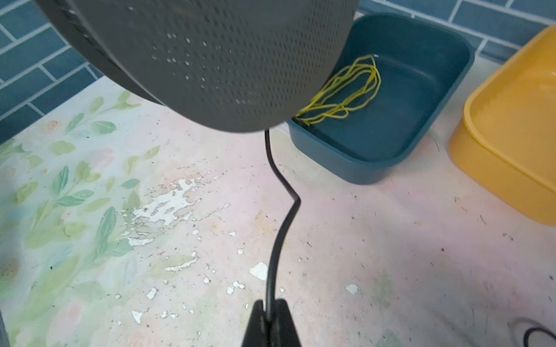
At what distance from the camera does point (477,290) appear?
251 millimeters
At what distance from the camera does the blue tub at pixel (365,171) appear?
266 millimeters
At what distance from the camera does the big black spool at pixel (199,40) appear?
104 millimeters
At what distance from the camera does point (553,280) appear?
251 millimeters
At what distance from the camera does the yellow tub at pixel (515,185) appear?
257 millimeters
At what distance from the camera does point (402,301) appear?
252 millimeters
